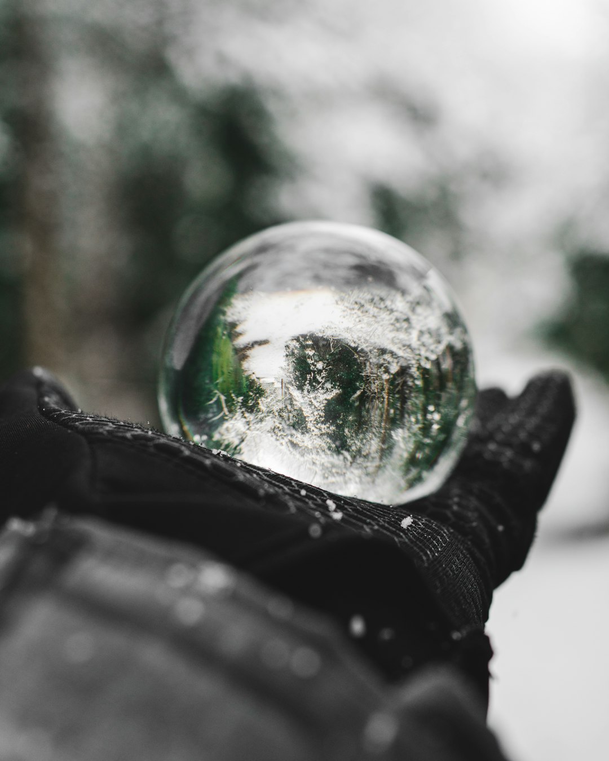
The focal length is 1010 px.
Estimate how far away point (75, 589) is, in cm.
17.0
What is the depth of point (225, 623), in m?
0.166
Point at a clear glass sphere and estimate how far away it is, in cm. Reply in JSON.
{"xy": [323, 361], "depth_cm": 24.4}
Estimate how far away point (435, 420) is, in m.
0.263
